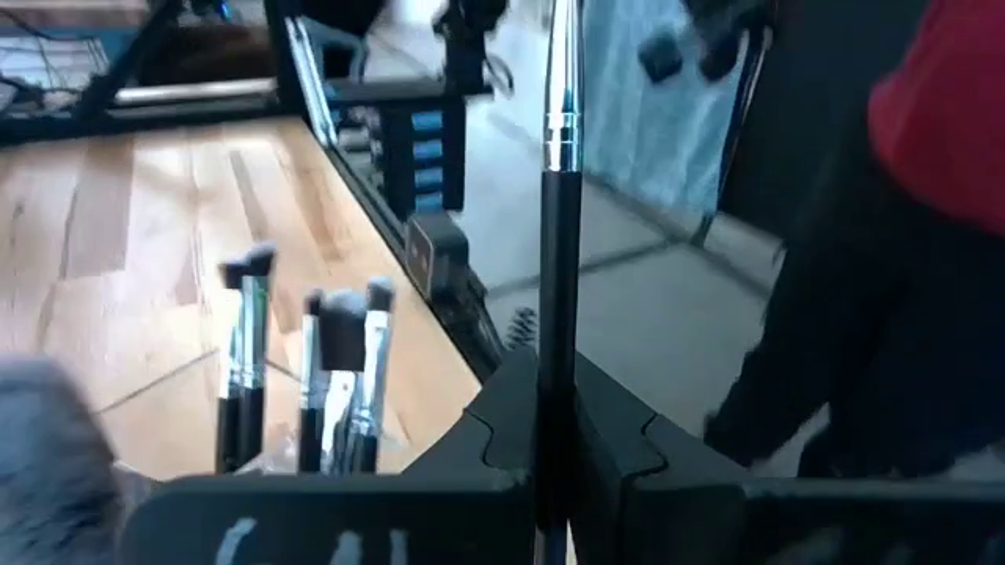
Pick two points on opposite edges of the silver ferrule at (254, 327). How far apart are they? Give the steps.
Real size ≈ 3.9 cm
Opposite edges: (254, 277), (254, 386)
Apparent size = 386 − 277 = 109 px
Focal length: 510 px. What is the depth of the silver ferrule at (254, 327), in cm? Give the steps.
Depth = focal length × real size / apparent size = 510 × 3.9 / 109 = 18.2 cm
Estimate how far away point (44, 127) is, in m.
0.541
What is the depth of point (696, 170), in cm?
215.1
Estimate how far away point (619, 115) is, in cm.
232.8
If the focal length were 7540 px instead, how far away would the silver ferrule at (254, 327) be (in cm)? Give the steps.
Depth = focal length × real size / apparent size = 7540 × 3.9 / 109 = 269.8 cm
